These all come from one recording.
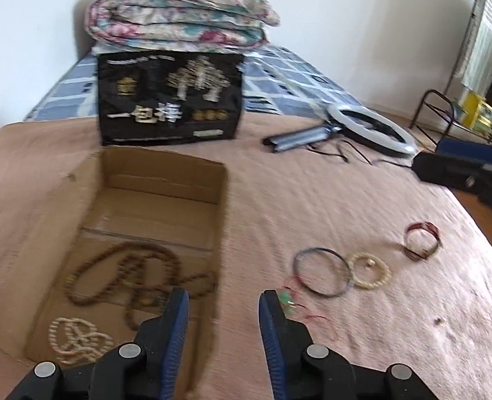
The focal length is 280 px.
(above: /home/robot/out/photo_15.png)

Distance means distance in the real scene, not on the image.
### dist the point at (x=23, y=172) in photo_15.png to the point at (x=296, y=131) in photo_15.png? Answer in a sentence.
Going straight from the point at (x=23, y=172) in photo_15.png to the point at (x=296, y=131) in photo_15.png covers 18.9 in.

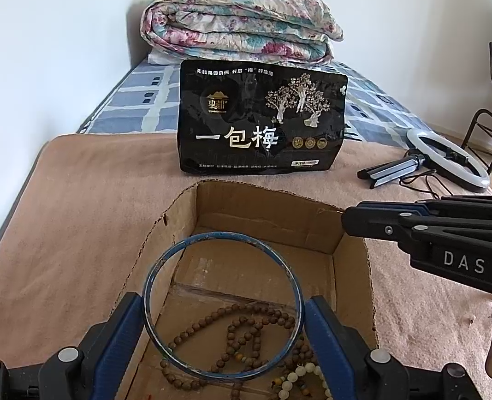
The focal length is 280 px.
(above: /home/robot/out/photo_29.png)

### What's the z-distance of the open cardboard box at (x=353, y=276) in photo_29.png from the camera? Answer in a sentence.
Looking through the camera, the open cardboard box at (x=353, y=276) in photo_29.png is about 9.2 in away.

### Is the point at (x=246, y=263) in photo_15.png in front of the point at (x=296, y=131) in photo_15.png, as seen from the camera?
yes

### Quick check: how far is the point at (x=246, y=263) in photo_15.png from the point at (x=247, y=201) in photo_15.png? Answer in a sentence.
Measured in 3D, the distance from the point at (x=246, y=263) in photo_15.png to the point at (x=247, y=201) in photo_15.png is 4.0 in.

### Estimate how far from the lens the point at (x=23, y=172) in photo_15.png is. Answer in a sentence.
The point at (x=23, y=172) in photo_15.png sits 13.3 in from the camera.

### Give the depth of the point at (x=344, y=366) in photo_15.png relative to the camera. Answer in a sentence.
The distance between the lens and the point at (x=344, y=366) in photo_15.png is 2.6 in.

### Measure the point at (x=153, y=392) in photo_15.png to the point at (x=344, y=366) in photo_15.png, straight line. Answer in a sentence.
A string stretched from the point at (x=153, y=392) in photo_15.png to the point at (x=344, y=366) in photo_15.png would measure 2.1 in.

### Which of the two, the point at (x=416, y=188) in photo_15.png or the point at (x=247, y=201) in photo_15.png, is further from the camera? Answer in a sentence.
Of the point at (x=416, y=188) in photo_15.png and the point at (x=247, y=201) in photo_15.png, the one sitting further away is the point at (x=416, y=188) in photo_15.png.

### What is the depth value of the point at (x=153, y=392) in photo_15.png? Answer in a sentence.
The point at (x=153, y=392) in photo_15.png has a depth from the camera of 2.3 in.

